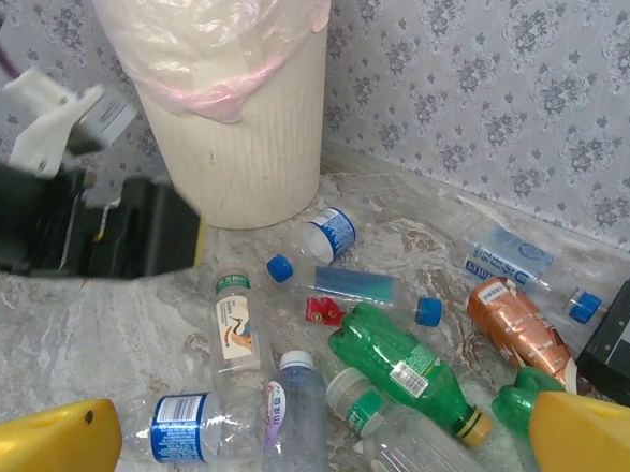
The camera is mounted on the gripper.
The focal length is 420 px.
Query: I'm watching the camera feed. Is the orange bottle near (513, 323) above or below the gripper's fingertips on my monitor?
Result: Above
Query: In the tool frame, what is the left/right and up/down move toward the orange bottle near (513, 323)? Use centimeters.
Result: Right: 18.8 centimeters / down: 16.0 centimeters
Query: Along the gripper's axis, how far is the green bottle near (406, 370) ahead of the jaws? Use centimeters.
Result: Around 22.1 centimeters
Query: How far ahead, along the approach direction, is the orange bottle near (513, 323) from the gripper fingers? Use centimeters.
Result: Around 27.1 centimeters
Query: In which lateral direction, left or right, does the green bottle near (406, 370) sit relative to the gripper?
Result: Right
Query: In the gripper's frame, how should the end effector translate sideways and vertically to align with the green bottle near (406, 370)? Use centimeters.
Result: Right: 7.5 centimeters / down: 17.5 centimeters
